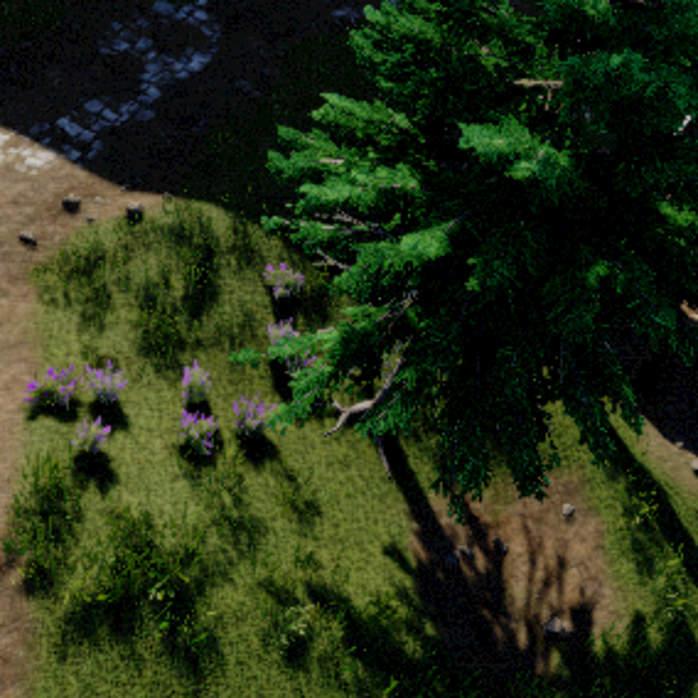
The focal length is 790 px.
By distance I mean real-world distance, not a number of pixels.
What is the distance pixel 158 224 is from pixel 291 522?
5655mm

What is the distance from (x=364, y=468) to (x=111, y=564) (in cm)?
376

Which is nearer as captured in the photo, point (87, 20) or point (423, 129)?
point (423, 129)

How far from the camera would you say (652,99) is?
5454 mm

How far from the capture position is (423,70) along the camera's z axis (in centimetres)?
687

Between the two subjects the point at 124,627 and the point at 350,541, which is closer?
the point at 124,627

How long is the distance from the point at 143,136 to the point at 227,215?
2.69m

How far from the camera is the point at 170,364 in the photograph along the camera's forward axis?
1262 cm

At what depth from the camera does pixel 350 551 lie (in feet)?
37.5

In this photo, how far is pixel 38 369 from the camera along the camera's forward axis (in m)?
12.2

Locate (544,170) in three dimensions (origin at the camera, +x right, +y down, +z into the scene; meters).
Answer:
(1.52, -1.38, 5.83)

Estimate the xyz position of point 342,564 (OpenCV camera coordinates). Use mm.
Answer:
(-24, 2770, 11257)

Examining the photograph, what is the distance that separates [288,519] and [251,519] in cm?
53

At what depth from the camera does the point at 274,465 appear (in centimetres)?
1196

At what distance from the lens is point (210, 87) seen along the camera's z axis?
15.6m

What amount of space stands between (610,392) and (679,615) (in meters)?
4.16

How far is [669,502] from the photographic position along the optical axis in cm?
1241

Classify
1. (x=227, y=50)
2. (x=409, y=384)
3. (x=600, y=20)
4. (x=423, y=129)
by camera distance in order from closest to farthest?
(x=600, y=20)
(x=409, y=384)
(x=423, y=129)
(x=227, y=50)

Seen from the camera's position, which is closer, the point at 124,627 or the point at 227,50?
the point at 124,627

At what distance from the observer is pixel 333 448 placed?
40.7 feet

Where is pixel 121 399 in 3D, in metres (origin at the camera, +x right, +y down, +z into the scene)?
(-3.25, 0.63, 12.09)

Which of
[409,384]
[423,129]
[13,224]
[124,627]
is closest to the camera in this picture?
[409,384]

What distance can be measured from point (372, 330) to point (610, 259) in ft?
8.10
